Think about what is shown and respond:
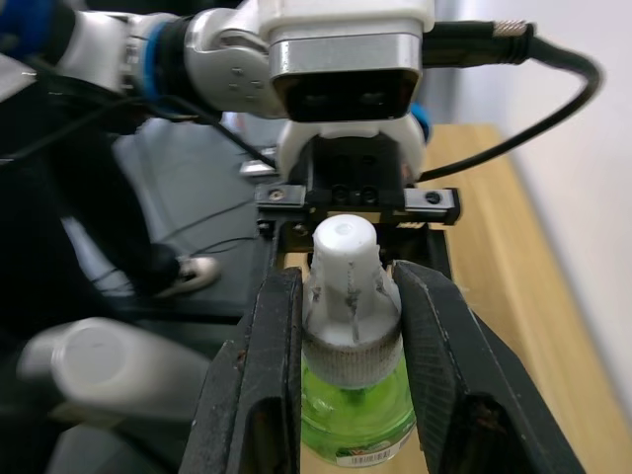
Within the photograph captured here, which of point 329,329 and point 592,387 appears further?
point 592,387

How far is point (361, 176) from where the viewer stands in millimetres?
143

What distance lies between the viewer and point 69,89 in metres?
0.246

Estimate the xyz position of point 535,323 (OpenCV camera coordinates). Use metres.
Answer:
(0.196, 0.076, 0.344)

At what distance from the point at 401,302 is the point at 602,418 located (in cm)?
30.0

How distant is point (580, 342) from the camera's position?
32.8 centimetres

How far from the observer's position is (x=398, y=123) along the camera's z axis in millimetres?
149

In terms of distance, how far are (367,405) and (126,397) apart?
308 mm

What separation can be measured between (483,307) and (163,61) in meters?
0.329

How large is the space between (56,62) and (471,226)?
0.399m

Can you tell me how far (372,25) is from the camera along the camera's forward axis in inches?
3.52

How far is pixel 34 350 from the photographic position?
13.48 inches

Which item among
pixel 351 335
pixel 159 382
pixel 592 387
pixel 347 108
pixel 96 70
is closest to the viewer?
pixel 351 335

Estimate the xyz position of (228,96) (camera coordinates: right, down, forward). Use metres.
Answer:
(-0.054, -0.087, 0.233)

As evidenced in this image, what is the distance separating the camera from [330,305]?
88mm

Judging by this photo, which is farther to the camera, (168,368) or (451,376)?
(168,368)

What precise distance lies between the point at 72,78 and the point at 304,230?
204 mm

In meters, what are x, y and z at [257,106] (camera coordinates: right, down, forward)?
(-0.037, -0.081, 0.234)

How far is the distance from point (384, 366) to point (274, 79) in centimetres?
7.7

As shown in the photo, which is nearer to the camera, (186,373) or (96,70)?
(96,70)

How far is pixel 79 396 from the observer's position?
32.2 cm

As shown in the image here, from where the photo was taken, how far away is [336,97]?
0.353 feet

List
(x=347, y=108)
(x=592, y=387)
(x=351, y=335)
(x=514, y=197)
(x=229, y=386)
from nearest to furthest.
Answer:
1. (x=229, y=386)
2. (x=351, y=335)
3. (x=347, y=108)
4. (x=592, y=387)
5. (x=514, y=197)
